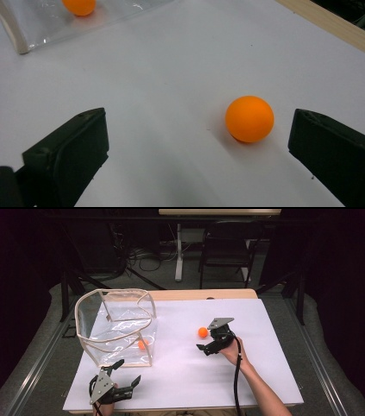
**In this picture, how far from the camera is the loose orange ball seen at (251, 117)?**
14.5 cm

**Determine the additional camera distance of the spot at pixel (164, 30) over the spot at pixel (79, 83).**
4.9 cm

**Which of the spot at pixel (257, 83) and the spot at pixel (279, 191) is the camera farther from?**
the spot at pixel (257, 83)

